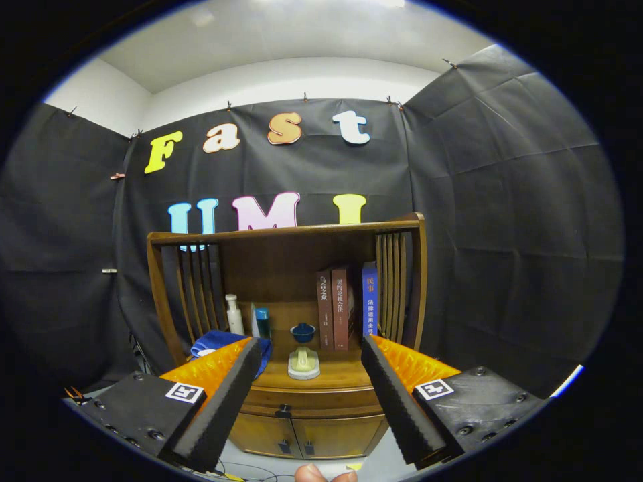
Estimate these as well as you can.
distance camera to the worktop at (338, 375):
409 mm
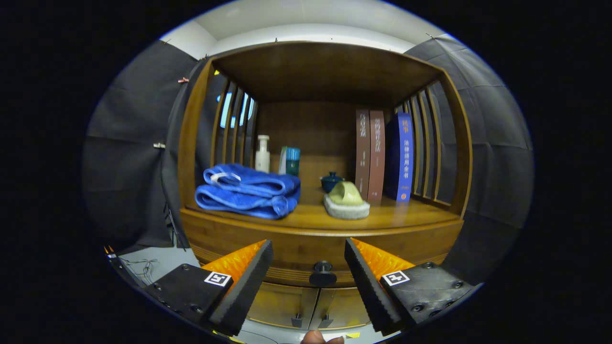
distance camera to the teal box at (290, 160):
420 mm
